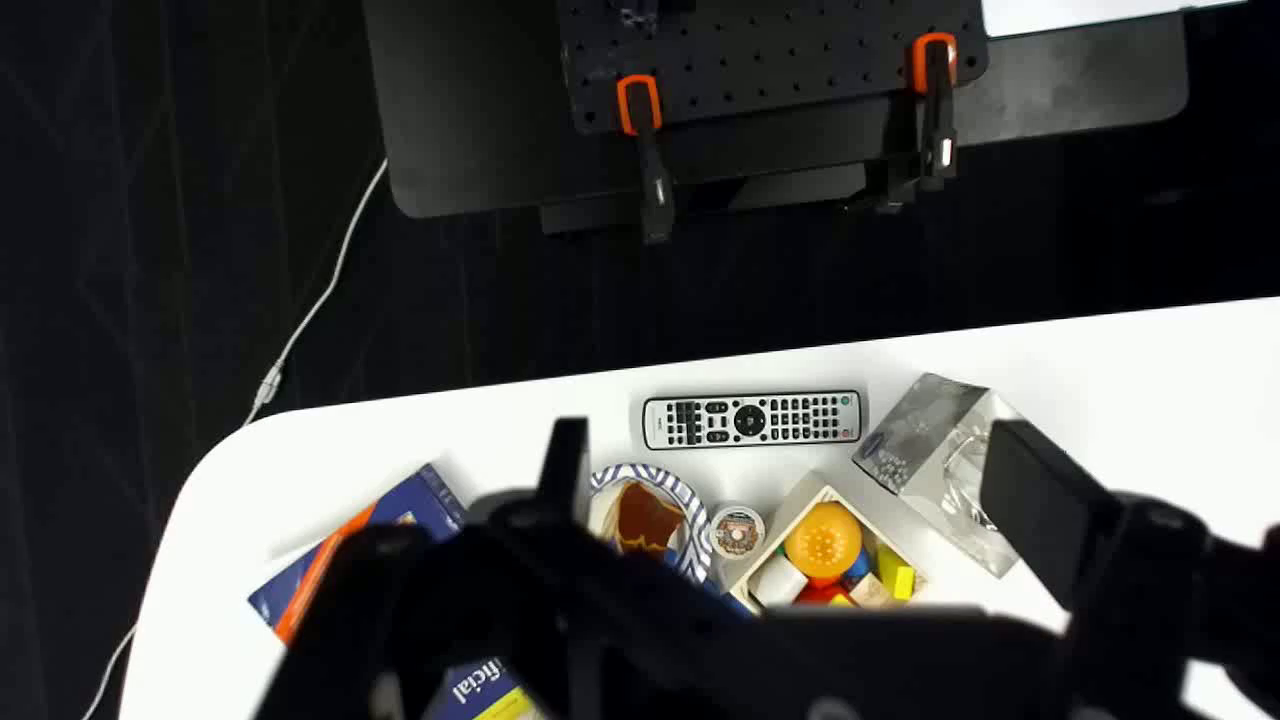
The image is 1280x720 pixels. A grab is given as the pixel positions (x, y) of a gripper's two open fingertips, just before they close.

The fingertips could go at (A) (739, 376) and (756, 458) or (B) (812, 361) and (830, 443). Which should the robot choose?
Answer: A

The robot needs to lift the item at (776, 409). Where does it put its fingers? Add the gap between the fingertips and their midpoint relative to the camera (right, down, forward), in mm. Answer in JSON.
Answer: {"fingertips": [[748, 380], [751, 453]], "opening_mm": 70, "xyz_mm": [98, 51, 692]}

